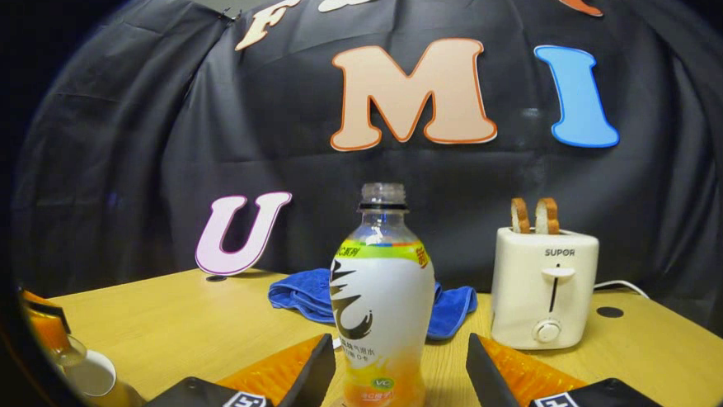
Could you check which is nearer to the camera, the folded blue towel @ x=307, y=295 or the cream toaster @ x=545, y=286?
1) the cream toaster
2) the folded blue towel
1
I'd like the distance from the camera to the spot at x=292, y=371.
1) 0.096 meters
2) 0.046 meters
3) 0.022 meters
1
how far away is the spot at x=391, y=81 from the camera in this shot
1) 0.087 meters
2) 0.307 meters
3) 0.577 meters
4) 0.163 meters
3
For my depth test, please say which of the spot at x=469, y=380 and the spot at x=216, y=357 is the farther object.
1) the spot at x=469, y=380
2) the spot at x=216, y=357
2
